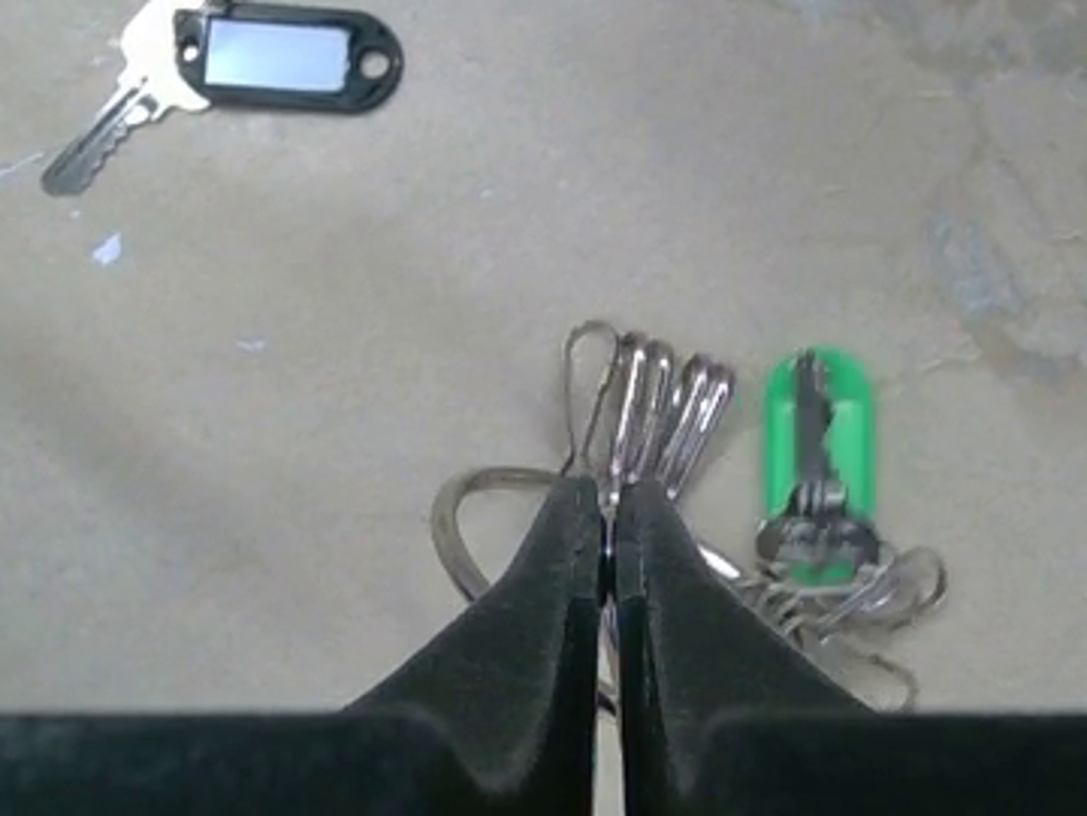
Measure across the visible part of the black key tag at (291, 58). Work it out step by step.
True size ≈ 4.9 cm
Edge pixels: (177, 28), (396, 87)
Size in pixels = sqrt((396 - 177)^2 + (87 - 28)^2) = 227 px
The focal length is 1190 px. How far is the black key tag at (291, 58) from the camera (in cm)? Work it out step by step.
Depth = focal length * true size / size in pixels = 1190 * 4.9 / 227 = 25.7 cm
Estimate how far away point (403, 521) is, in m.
0.250
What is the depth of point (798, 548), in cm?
24.8
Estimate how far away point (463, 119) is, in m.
0.255
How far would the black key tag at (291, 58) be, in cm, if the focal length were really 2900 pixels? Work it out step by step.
Depth = focal length * true size / size in pixels = 2900 * 4.9 / 227 = 62.6 cm
